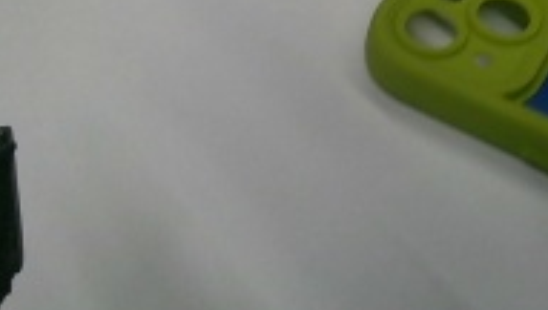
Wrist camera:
Can you tell how far pixel column 228, row 199 is from the camera? The camera is 139 mm from pixel column 228, row 199.
Can you tell how far pixel column 256, row 242 is from the camera? The camera is 134 mm from pixel column 256, row 242.
Can you tell how far pixel column 12, row 50 is from the camera? The camera is 164 mm from pixel column 12, row 50.
Can you tell how far pixel column 274, row 15 is from the camera? The camera is 165 mm from pixel column 274, row 15.
Can you tell how far pixel column 423, row 170 is from the camera? The camera is 140 mm from pixel column 423, row 170.
Can you tell how far pixel column 351, row 104 is from the camera? The camera is 149 mm from pixel column 351, row 104.
dist pixel column 274, row 15 to pixel column 12, row 50? My estimate is 71 mm.
the depth at pixel column 328, row 219? That's 136 mm.
